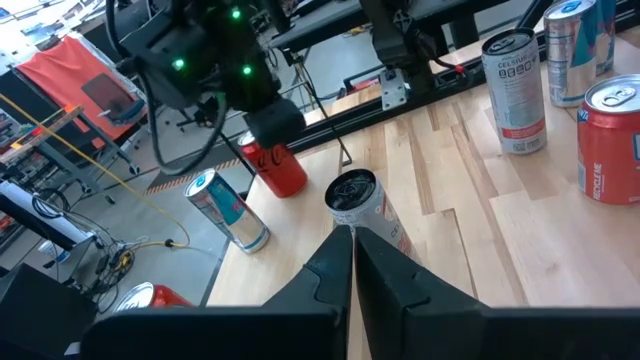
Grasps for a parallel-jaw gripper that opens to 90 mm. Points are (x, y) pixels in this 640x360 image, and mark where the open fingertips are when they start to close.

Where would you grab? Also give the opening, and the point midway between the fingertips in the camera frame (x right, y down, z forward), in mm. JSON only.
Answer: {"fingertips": [[476, 74], [549, 54]], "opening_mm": 79, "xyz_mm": [231, -144, 393]}

